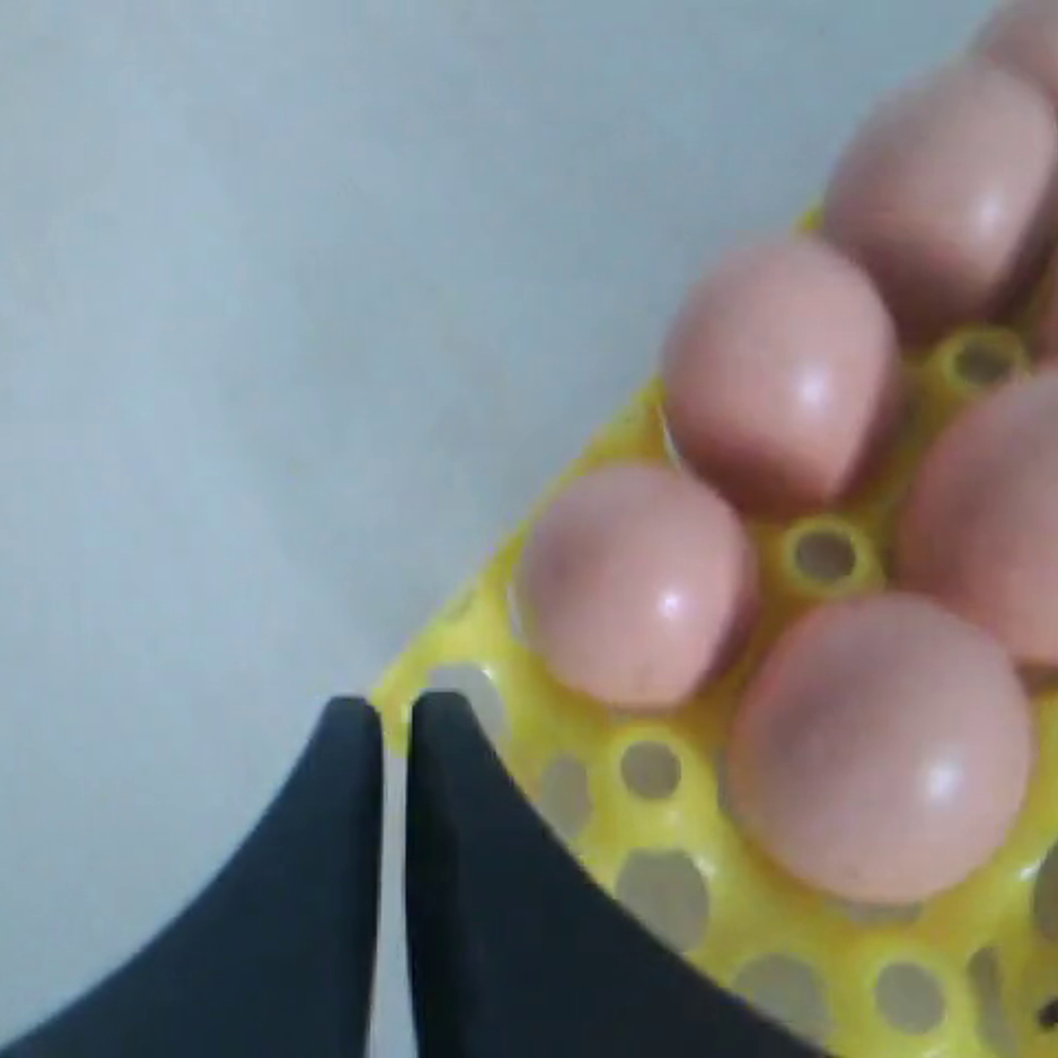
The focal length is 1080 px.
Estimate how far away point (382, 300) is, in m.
0.305
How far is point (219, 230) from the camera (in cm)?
33.1
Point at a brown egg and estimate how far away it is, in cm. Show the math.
Pixel: (882, 726)
Edge pixels: (809, 884), (957, 619)
Size in pixels = √((957 − 809)² + (884 − 619)²) = 304 px
Real size ≈ 4.4 cm
Distance from the camera = focal length × real size ÷ size in pixels = 1080 × 4.4 ÷ 304 = 15.6 cm
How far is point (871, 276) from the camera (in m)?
0.210
